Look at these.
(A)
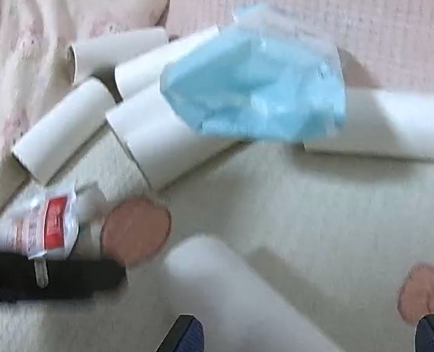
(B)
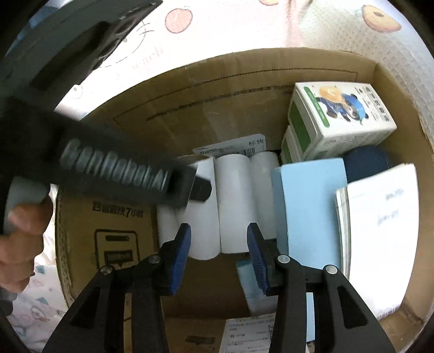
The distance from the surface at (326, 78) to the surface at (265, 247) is 170 millimeters.
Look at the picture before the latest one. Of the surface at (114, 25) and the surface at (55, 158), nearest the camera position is the surface at (55, 158).
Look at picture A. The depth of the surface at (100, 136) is 314 millimeters.
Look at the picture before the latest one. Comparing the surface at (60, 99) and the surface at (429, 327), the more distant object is the surface at (60, 99).
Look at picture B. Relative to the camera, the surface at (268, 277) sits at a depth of 64 millimeters.
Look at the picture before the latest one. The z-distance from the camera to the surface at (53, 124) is 297 millimeters.
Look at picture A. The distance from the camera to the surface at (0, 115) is 307 millimeters.
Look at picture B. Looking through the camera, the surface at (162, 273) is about 70 millimeters away.
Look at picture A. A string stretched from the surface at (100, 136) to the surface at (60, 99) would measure 67 millimeters.
